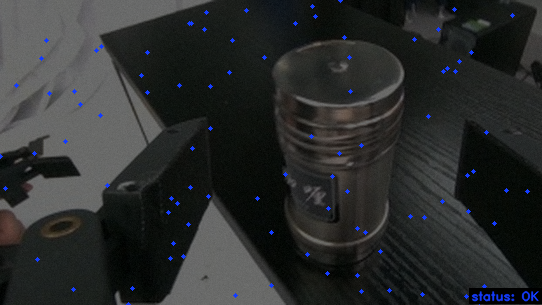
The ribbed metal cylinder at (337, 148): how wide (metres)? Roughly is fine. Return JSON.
{"value_m": 0.04}
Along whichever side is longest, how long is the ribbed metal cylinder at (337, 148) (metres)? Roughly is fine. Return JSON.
{"value_m": 0.09}
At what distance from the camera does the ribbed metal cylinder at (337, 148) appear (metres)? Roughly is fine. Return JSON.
{"value_m": 0.11}
